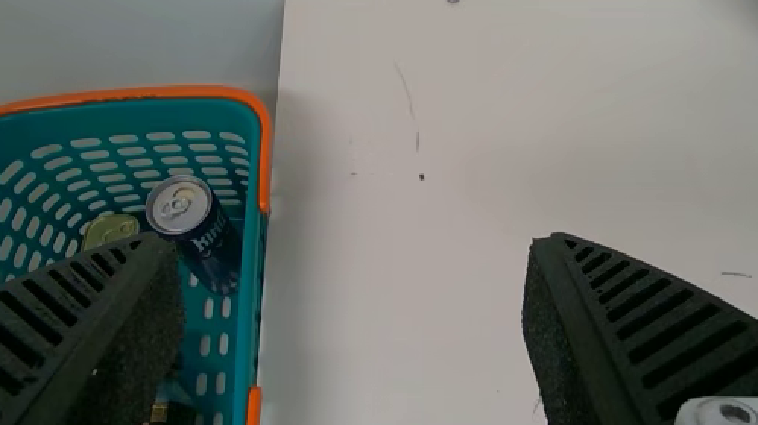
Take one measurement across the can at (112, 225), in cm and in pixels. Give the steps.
Physical size: about 5.3 cm
Edge pixels: (84, 235), (136, 218)
Size in the image = sqrt((136 - 84)^2 + (235 - 218)^2) = 55 px
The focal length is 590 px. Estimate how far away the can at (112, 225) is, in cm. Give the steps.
Distance = focal length * physical size / size in the image = 590 * 5.3 / 55 = 56.9 cm
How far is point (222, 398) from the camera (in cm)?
56.1
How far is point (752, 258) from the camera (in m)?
0.462
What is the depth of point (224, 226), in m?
0.504
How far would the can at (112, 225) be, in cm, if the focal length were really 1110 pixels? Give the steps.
Distance = focal length * physical size / size in the image = 1110 * 5.3 / 55 = 107.0 cm
